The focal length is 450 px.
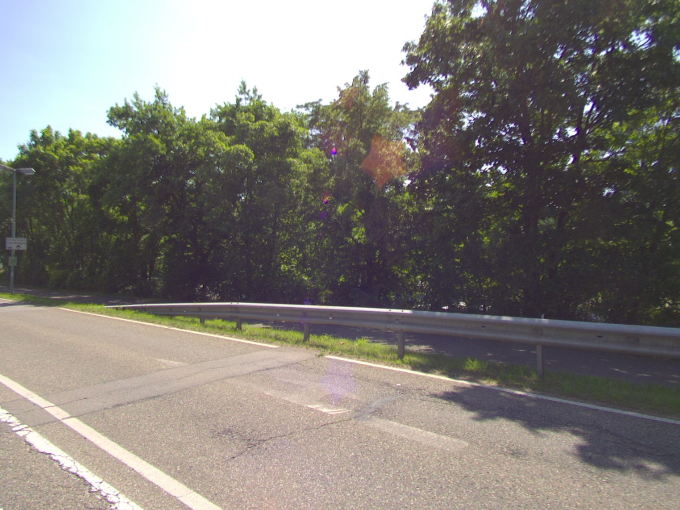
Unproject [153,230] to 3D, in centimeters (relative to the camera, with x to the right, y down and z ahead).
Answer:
(-1048, -132, 2440)

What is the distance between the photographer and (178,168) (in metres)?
19.0

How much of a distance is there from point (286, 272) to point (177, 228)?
6380 mm

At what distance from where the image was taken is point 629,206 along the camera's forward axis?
30.8 ft

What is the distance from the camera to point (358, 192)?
15.2m

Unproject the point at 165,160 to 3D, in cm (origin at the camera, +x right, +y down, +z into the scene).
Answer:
(-791, -414, 1972)

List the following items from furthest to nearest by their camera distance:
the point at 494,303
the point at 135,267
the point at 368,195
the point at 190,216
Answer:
1. the point at 135,267
2. the point at 190,216
3. the point at 368,195
4. the point at 494,303

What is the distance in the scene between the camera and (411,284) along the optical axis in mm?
13043

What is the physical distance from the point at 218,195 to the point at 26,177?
17842 mm

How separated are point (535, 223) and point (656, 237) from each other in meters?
2.41

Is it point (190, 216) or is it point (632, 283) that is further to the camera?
point (190, 216)

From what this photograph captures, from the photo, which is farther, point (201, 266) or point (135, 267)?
point (135, 267)

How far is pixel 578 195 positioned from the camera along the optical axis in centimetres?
1050

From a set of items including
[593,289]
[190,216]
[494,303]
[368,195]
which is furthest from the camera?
[190,216]

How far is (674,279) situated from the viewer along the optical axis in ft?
29.7

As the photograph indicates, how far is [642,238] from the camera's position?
1085 centimetres

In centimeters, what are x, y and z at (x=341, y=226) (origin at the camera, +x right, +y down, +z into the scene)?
(4, -93, 1503)

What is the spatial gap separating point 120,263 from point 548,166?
21.9 metres

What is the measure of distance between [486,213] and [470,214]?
1300 mm

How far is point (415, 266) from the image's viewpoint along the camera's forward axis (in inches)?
549

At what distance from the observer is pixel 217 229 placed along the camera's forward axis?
19.4 metres

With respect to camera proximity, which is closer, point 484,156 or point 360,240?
point 484,156

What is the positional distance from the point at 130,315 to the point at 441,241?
330 inches
